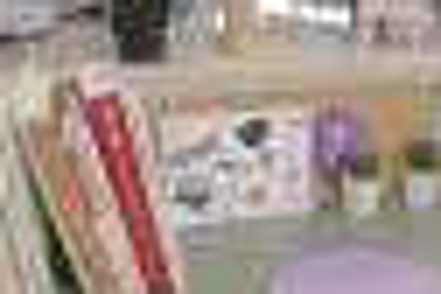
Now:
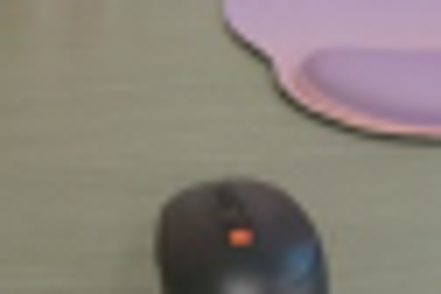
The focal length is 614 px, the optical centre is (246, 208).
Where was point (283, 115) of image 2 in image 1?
out of view
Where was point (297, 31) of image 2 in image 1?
out of view
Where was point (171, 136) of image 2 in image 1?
out of view
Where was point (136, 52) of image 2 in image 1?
out of view
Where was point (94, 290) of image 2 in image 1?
out of view
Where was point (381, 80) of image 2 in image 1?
out of view
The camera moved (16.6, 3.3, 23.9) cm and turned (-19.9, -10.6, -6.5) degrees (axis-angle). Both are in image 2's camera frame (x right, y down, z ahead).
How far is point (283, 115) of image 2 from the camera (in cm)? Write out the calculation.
Match in image 1: out of view, so can't triangulate
Depth by eye ≈ 34.2 cm
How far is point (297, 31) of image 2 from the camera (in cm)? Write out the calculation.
Match in image 1: out of view, so can't triangulate
Depth by eye ≈ 38.9 cm
